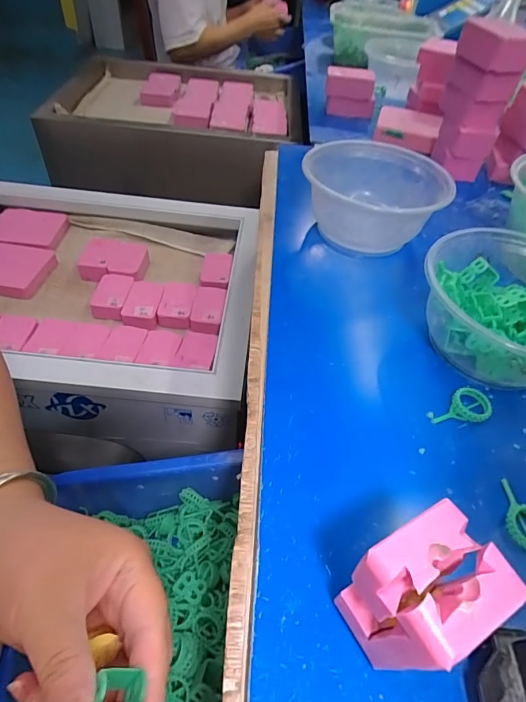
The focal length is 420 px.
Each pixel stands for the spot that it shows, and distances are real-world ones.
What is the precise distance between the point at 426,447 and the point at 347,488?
6.1 centimetres

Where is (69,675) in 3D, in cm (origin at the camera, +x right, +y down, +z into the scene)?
(-7.3, 12.2, 15.7)

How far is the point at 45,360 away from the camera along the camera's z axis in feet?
1.552

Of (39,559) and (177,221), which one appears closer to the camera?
(39,559)

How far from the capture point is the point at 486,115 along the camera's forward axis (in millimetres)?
452

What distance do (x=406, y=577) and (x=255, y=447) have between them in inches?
4.82

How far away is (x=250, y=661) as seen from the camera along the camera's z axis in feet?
0.606

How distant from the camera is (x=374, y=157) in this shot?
41.8cm

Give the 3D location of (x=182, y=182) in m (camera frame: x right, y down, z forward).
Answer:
(-0.167, -0.350, 0.864)

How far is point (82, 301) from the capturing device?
59.5 cm

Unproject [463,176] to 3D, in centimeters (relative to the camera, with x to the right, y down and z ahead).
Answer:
(24.8, -21.6, 51.4)

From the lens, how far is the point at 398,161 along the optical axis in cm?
41.5

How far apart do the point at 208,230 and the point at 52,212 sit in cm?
26.3

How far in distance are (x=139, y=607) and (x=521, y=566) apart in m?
0.195

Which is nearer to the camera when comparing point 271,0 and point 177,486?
point 177,486

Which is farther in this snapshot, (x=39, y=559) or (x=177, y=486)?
(x=177, y=486)

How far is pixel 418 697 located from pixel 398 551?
8.6cm

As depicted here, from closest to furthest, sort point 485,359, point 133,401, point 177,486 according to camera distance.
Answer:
point 485,359, point 177,486, point 133,401

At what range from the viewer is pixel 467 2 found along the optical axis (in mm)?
861

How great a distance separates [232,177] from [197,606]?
2.536 feet

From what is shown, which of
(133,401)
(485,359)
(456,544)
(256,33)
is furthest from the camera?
(256,33)

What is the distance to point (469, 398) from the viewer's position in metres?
0.287

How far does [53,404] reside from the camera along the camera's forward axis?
1.612ft
